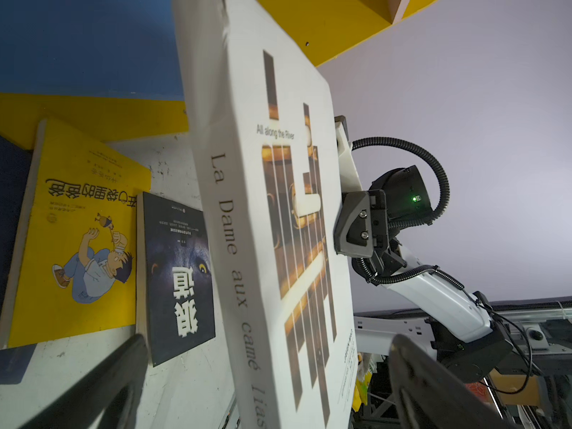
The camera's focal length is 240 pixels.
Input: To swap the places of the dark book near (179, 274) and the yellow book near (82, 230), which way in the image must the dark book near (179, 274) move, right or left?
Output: left
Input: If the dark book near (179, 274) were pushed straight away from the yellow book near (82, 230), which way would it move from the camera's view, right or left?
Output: right
